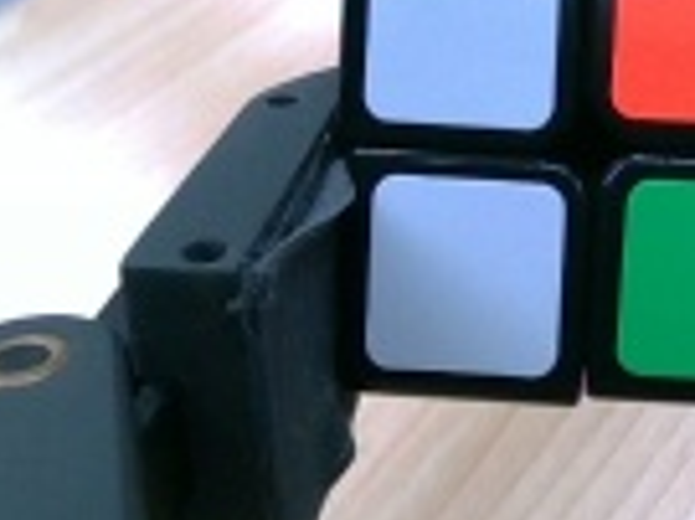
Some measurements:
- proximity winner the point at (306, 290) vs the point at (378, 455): The point at (306, 290).
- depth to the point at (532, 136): 8.8 cm.
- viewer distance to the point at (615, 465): 22.0 cm.
